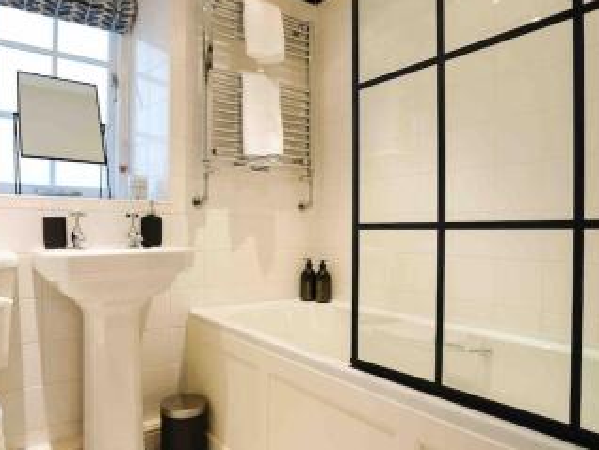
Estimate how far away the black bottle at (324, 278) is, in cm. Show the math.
Edge pixels: (324, 259), (323, 303)
Physical size: about 24.3 cm
Apparent size = sqrt((324 - 323)^2 + (303 - 259)^2) = 44 px
Focal length: about 440 px
Distance = focal length * physical size / apparent size = 440 * 24.3 / 44 = 243.0 cm
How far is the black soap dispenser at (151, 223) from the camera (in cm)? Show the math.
Edge pixels: (151, 200), (151, 247)
Physical size: about 21.1 cm
Apparent size = 247 - 200 = 47 px
Distance = focal length * physical size / apparent size = 440 * 21.1 / 47 = 197.5 cm
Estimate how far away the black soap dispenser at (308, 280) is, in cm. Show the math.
Edge pixels: (308, 258), (307, 301)
Physical size: about 24.5 cm
Apparent size = sqrt((308 - 307)^2 + (301 - 258)^2) = 43 px
Distance = focal length * physical size / apparent size = 440 * 24.5 / 43 = 250.7 cm
